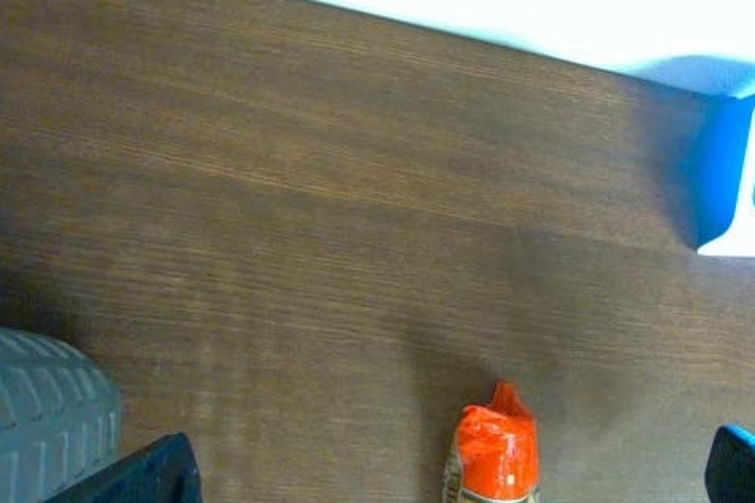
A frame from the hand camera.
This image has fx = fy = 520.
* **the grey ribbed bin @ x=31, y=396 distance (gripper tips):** 9 in
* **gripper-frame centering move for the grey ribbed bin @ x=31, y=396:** 8 in left, 3 in down
